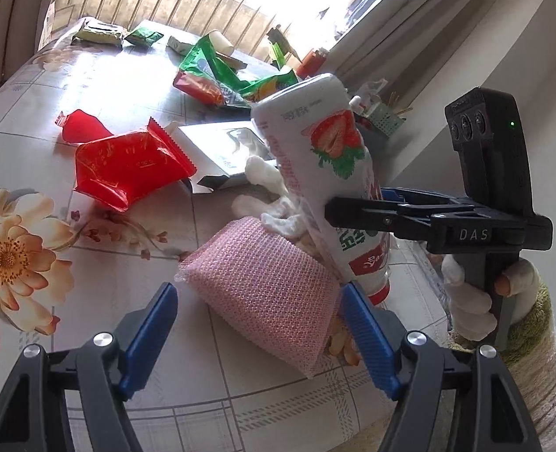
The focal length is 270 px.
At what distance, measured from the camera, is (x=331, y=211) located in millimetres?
164

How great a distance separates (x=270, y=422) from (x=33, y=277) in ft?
0.55

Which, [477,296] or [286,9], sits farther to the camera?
[286,9]

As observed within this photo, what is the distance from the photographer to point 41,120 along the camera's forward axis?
162 mm

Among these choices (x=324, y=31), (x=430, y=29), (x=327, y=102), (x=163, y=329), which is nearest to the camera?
(x=163, y=329)

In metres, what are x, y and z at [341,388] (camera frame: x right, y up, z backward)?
(0.052, -0.128, -0.182)

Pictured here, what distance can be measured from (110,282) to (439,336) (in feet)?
1.25

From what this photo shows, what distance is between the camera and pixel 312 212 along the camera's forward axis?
0.552 ft

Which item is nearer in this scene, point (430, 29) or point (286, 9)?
point (430, 29)

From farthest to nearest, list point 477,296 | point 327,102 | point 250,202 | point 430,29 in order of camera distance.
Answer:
point 430,29
point 250,202
point 477,296
point 327,102

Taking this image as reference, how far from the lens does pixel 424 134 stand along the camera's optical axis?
124.1cm

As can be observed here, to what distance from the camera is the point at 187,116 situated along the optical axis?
0.29 m

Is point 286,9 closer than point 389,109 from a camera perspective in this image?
No

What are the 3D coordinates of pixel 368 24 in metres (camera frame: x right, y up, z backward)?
(0.458, 0.970, -0.996)

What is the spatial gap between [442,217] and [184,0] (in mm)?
2233

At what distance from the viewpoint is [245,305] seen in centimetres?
16.0

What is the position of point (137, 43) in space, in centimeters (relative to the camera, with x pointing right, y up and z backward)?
(-24.4, 32.3, -35.0)

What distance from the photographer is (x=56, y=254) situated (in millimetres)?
123

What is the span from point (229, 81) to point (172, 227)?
33.0cm

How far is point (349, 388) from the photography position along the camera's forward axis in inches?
7.32

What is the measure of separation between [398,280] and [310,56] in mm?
1140

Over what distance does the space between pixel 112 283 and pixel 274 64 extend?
1.57m

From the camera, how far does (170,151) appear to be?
7.50 inches
